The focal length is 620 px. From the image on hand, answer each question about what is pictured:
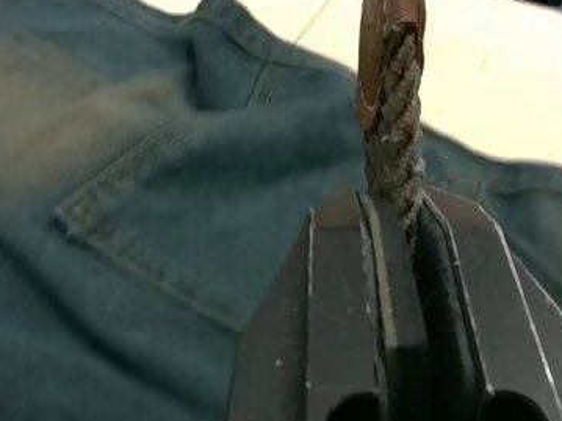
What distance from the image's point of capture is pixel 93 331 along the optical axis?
0.203 metres

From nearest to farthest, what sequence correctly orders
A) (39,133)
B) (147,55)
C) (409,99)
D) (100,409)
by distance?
(409,99) < (100,409) < (39,133) < (147,55)

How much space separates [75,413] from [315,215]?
5.10 inches

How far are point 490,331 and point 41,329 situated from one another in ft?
0.562

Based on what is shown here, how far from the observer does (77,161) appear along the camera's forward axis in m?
0.263

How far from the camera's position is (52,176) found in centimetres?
25.6

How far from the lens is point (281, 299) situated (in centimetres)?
6.9

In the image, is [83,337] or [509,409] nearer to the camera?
[509,409]

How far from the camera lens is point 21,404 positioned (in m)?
0.178

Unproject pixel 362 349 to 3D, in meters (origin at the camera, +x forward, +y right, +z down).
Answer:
(0.061, 0.008, 0.014)

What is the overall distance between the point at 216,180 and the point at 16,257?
0.265 ft

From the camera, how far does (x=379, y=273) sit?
0.226ft

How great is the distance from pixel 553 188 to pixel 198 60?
191 millimetres

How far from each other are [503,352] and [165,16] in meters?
0.375

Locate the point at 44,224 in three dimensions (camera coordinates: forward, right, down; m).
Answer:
(0.235, -0.086, 0.005)

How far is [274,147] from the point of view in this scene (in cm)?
27.5

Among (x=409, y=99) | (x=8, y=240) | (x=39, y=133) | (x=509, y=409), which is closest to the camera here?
(x=509, y=409)

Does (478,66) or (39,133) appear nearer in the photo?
(39,133)

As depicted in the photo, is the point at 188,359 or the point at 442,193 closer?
the point at 442,193

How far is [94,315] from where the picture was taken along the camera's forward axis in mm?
207

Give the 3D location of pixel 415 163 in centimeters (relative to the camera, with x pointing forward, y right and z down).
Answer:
(8.0, 1.8, -0.6)

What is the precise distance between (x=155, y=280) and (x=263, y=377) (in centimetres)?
16.6

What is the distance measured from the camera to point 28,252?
22.4 cm
